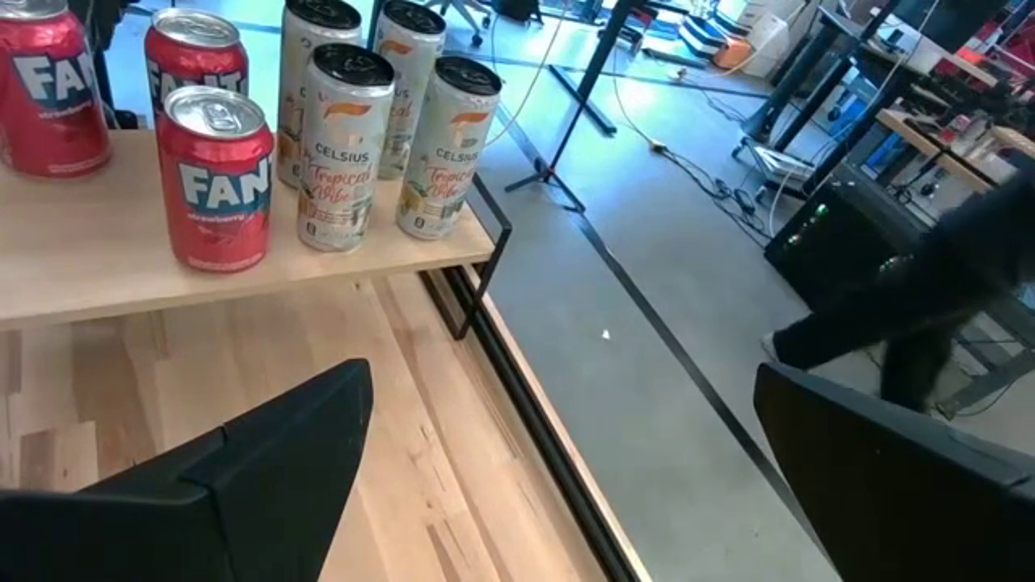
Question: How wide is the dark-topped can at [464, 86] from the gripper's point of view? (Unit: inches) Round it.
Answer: About 2in

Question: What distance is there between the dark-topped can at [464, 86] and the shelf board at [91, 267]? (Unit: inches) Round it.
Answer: About 11in

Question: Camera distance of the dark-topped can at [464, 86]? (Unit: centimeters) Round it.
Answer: About 39cm

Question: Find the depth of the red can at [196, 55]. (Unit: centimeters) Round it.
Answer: About 36cm

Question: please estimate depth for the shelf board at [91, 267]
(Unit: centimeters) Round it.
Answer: About 35cm

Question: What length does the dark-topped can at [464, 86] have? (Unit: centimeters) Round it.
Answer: About 16cm

